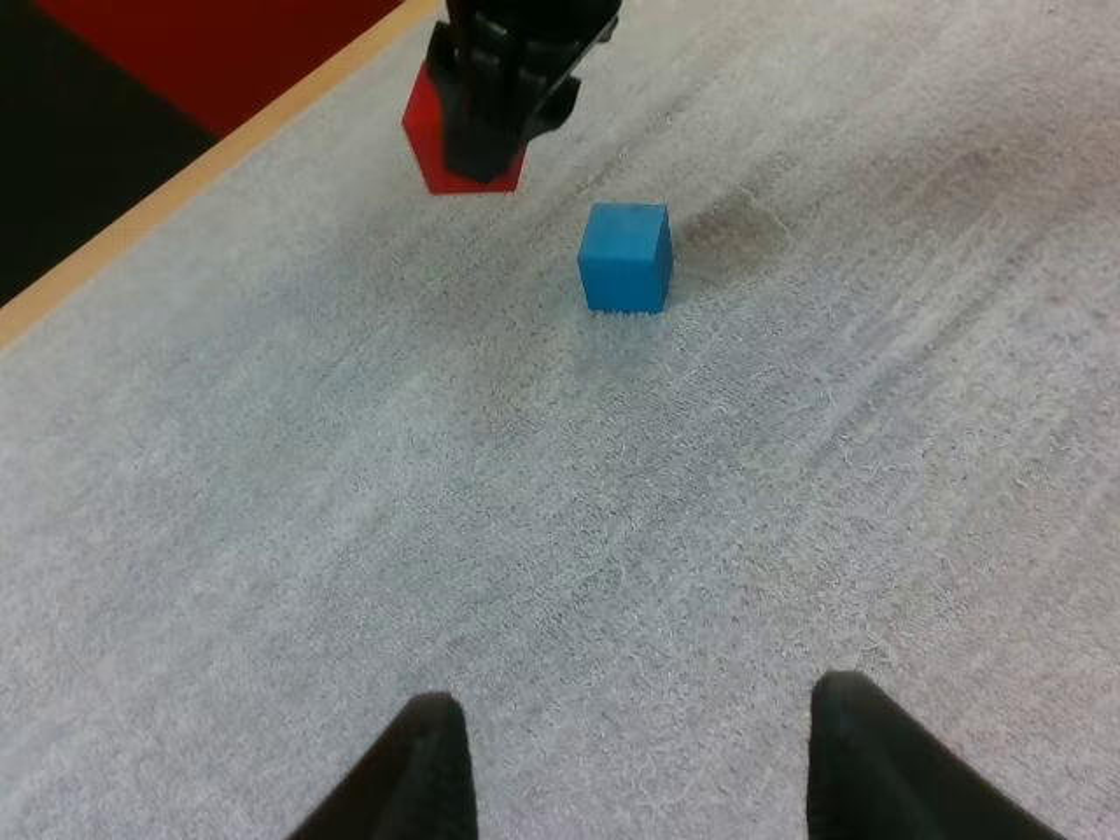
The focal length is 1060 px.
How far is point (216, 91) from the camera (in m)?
1.027
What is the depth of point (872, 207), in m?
0.554
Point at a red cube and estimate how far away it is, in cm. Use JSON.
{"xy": [431, 144], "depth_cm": 38.8}
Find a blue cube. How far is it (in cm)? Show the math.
Pixel: (627, 258)
Edge pixels: (625, 203), (625, 312)
Span in the image = 312 - 203 = 109 px
True span ~ 5.4 cm
Distance = focal length * true span / span in the image = 1060 * 5.4 / 109 = 52.5 cm
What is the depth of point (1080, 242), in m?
0.513
